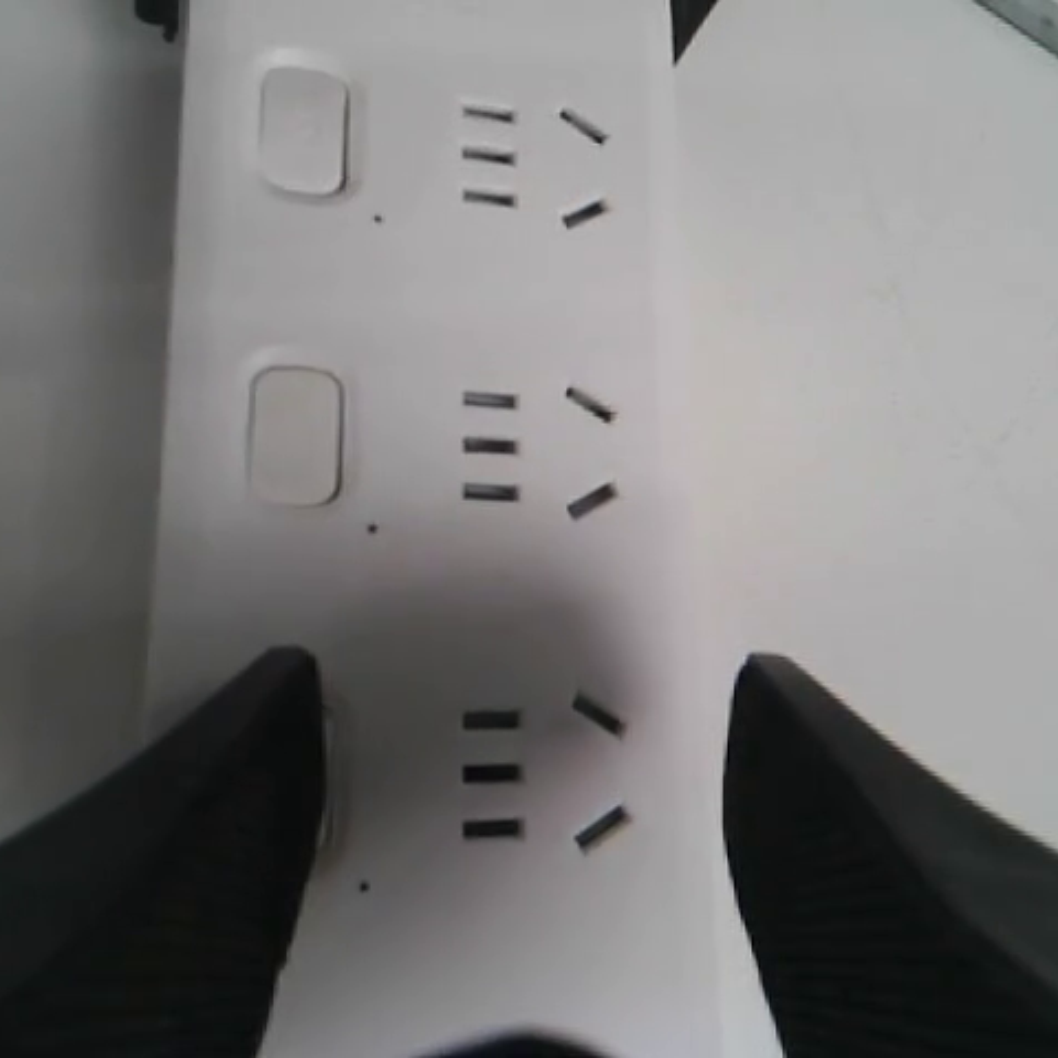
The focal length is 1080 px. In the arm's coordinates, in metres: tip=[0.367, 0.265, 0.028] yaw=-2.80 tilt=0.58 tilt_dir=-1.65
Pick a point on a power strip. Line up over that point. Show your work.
Power strip: at (413, 490)
Where the gripper would land: (488, 773)
Offset right in the image ≈ -0.011 m
Offset up in the image ≈ 0.036 m
Image right, in the arm's axes = (cos(yaw), sin(yaw)) = (cos(-2.80), sin(-2.80)) = (-0.942, -0.335)
Image up, in the arm's axes = (-sin(yaw), cos(yaw)) = (0.335, -0.942)
Move = offset right × image right + offset up × image up = -0.011 × (-0.942, -0.335) + 0.036 × (0.335, -0.942) = (0.022, -0.030) m
New position = tip + move = (0.367, 0.265) + (0.022, -0.030) = (0.389, 0.235) m
Length of the move = √(0.022² + (-0.030)²) = 0.037 m
Lined up before moving (within 0.02 m)? 0.037 ≥ 0.02, so no
